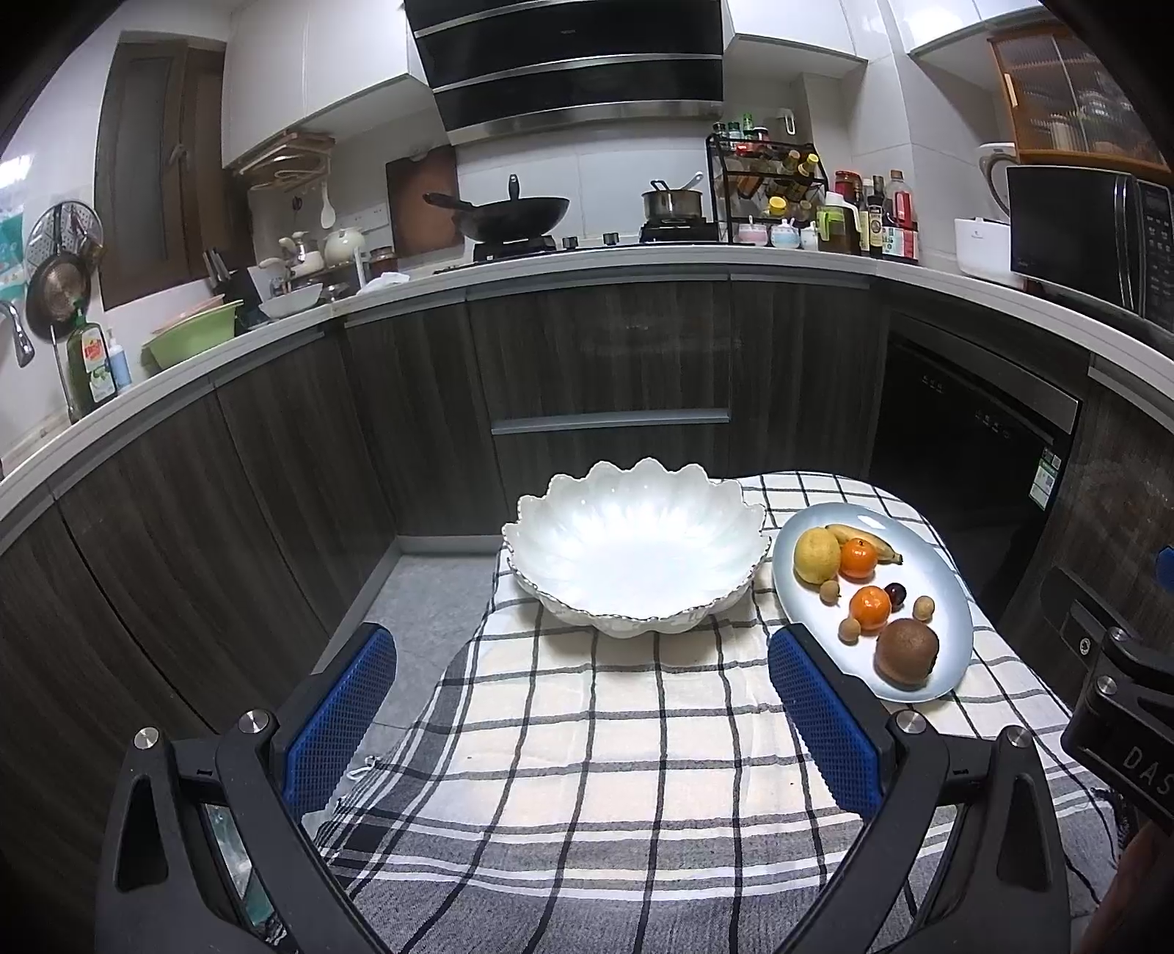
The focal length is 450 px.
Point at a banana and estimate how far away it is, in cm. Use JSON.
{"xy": [853, 531], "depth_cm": 47.7}
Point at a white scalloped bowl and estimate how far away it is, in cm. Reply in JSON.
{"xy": [625, 555], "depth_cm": 53.4}
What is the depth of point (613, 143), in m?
1.149
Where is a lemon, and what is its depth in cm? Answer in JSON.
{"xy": [817, 551], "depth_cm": 42.9}
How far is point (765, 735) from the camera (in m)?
0.312
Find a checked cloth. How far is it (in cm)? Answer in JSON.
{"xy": [580, 789], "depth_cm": 29.3}
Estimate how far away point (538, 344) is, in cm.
100.2
